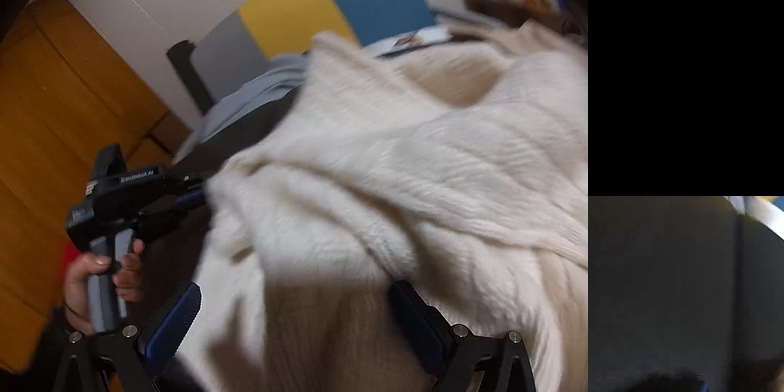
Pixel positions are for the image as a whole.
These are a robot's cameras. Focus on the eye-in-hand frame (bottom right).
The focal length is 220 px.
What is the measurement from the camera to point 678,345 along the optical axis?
160 millimetres

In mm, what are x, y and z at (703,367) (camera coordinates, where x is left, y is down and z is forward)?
(-12, 54, 156)

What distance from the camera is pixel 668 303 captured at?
0.583ft

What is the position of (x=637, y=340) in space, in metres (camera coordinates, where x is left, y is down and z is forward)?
(0.035, 0.031, 0.150)

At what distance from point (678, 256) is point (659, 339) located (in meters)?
0.086

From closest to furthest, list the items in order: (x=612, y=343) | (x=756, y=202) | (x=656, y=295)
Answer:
(x=612, y=343) → (x=656, y=295) → (x=756, y=202)

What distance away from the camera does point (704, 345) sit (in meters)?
0.168

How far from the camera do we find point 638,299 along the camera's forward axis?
16.6 centimetres

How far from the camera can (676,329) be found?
16.8 cm

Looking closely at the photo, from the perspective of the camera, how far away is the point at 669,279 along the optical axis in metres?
0.191

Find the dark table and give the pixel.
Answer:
(594, 257)

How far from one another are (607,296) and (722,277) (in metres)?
0.114

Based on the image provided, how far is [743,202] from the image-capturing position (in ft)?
2.279

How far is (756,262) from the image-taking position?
25.6cm

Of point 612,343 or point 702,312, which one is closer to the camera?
point 612,343

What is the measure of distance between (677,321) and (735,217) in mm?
209

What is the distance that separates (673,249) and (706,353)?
105 mm

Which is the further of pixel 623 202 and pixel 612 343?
pixel 623 202
